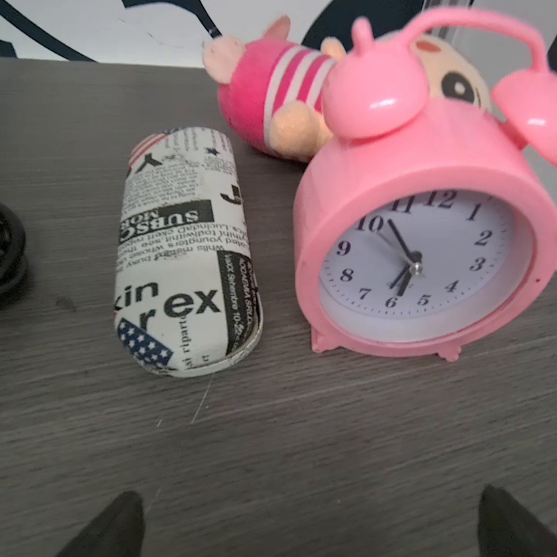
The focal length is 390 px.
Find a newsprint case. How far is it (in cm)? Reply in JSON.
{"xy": [184, 254], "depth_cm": 16.5}
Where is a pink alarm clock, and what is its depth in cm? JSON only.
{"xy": [421, 248], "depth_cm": 15.5}
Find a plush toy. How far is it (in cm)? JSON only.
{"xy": [270, 92], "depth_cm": 23.5}
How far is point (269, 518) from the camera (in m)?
0.140
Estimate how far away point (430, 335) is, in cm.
18.2
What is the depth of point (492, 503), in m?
0.090
